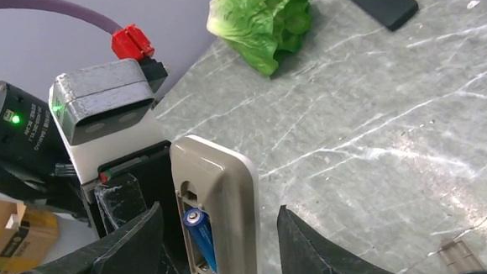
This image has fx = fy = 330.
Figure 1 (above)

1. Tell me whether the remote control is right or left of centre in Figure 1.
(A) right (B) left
A
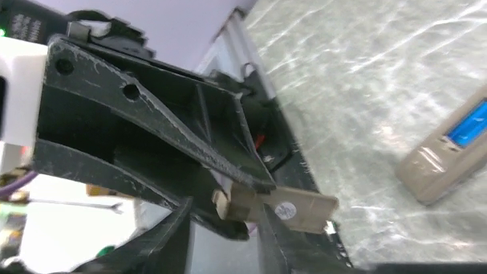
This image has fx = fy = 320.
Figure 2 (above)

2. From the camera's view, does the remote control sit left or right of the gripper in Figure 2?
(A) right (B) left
A
